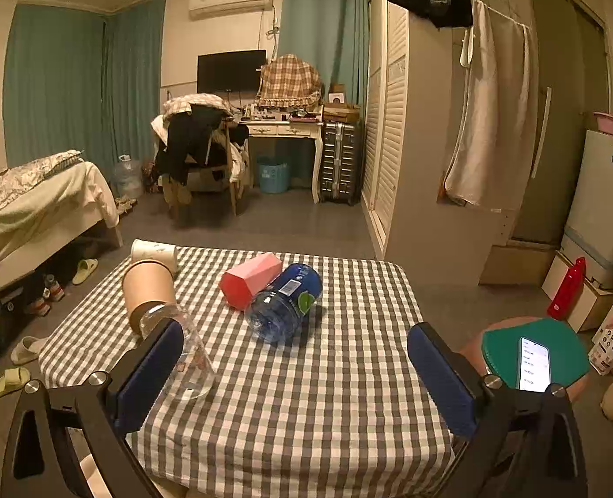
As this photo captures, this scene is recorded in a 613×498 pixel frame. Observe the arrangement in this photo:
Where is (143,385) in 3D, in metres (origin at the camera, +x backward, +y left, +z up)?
(-0.067, 0.051, -0.044)

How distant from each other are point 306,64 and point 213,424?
2.699 m

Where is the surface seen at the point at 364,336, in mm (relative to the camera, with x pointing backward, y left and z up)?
(-364, -82, -122)

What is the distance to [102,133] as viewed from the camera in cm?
259.7

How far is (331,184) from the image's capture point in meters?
2.330

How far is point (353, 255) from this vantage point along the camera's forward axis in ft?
5.321

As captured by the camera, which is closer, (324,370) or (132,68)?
(324,370)

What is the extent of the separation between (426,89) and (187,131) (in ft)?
4.311

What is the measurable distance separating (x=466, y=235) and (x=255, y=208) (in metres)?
1.618

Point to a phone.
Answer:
(533, 355)

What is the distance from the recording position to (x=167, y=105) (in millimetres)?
1417

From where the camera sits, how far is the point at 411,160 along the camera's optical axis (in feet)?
3.532

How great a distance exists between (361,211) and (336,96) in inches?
44.26

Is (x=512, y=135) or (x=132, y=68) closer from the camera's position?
(x=512, y=135)

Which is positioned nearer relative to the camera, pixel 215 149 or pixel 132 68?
pixel 215 149

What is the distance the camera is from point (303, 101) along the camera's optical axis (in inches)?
86.98

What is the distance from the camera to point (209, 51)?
2.164 meters

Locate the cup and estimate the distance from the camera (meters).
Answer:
(191, 357), 0.246 meters

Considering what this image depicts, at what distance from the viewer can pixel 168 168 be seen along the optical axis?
5.274 feet
